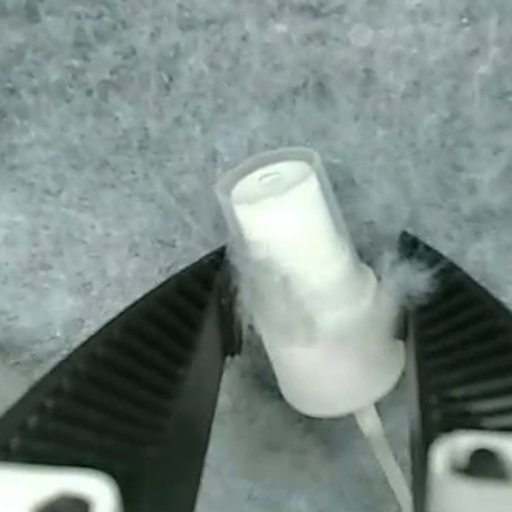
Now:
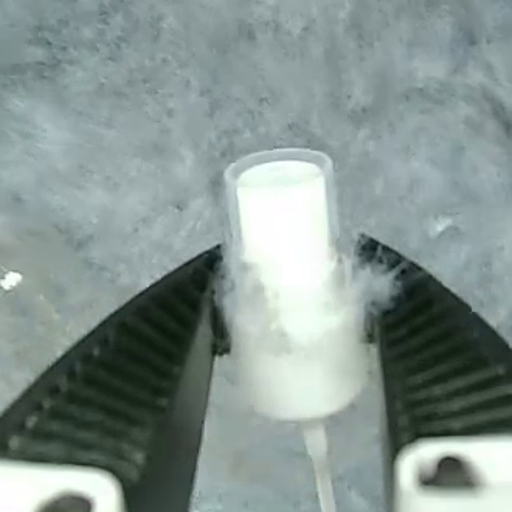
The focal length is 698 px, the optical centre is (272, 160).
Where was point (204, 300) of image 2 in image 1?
on the gripper
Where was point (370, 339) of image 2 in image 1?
moved
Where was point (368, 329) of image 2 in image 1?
moved
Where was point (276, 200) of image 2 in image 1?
moved
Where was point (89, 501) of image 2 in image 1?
on the gripper
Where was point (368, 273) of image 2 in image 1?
moved
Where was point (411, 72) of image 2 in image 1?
out of view
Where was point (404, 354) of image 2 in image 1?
on the gripper
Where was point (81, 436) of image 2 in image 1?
on the gripper
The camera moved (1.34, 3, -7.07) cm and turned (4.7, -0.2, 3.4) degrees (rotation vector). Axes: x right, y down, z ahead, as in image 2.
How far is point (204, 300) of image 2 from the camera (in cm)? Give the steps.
Same point in image 1: it moves with the camera, so can't triangulate
Depth by eye ≈ 11.8 cm
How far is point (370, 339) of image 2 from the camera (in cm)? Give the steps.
Same point in image 1: it moved, so can't triangulate
Depth by eye ≈ 11.7 cm
